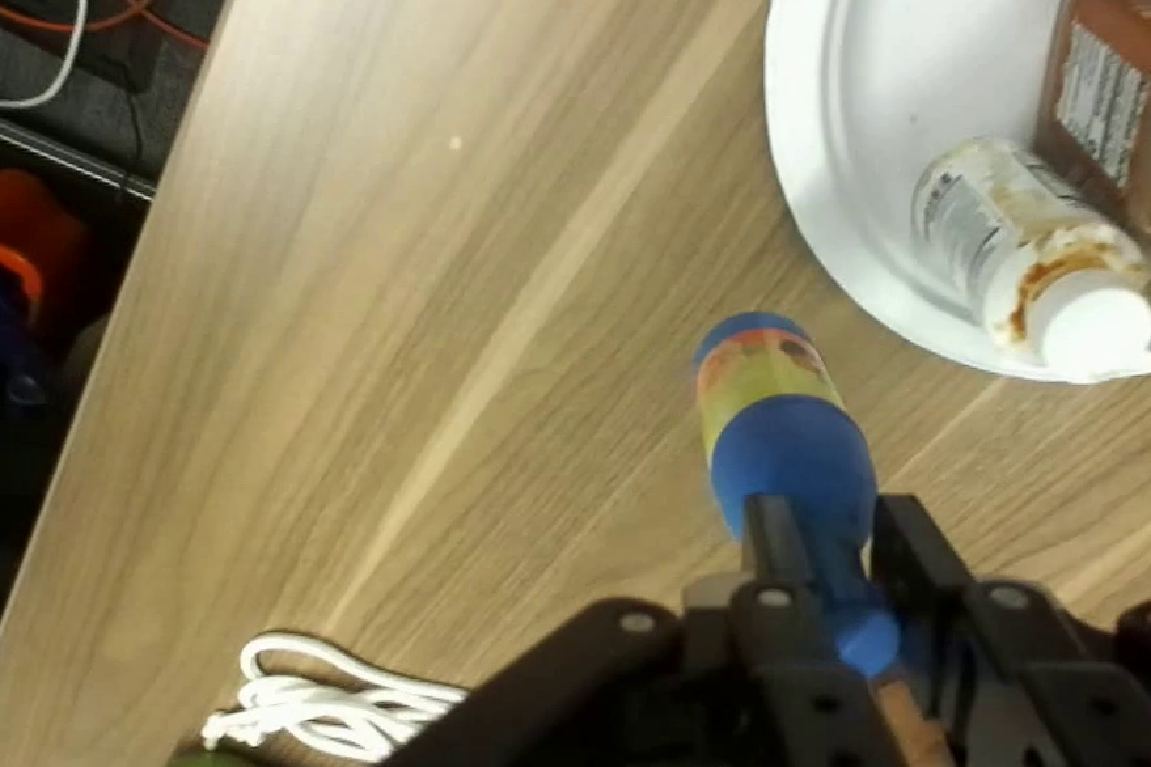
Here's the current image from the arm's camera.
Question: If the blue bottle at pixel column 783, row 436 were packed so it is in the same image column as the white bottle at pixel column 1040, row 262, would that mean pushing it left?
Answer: no

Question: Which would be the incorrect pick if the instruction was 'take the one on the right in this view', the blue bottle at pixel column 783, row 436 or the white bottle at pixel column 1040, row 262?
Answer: the blue bottle

